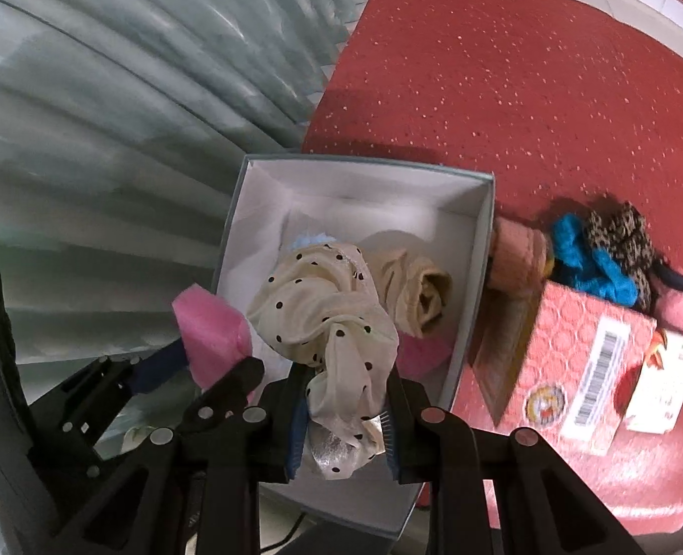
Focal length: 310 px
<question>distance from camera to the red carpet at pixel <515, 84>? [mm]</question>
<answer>254 millimeters</answer>
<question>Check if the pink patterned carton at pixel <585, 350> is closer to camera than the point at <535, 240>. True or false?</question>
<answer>true</answer>
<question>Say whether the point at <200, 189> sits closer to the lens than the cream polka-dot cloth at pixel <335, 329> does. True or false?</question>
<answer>false</answer>
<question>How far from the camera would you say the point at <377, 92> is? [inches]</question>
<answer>11.9 inches</answer>
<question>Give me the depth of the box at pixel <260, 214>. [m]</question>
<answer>0.312 meters</answer>
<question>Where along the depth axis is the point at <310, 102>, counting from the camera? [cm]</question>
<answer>93.7 centimeters</answer>
